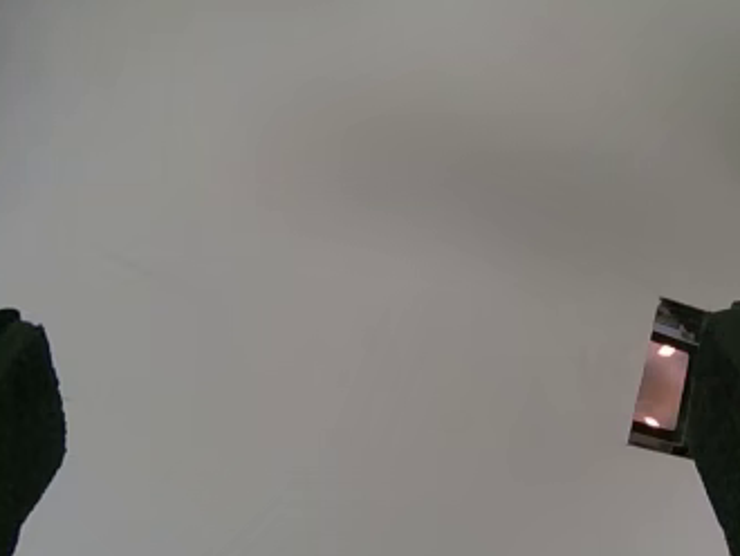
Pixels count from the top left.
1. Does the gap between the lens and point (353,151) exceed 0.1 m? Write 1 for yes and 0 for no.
1
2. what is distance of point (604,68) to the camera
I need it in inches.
Roughly 13.5 in.
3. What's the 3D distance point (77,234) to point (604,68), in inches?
Roughly 8.2 in.
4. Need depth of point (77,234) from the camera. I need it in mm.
Roughly 289 mm.
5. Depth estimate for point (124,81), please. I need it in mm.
Roughly 296 mm.
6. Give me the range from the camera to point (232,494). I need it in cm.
Roughly 29.6 cm.
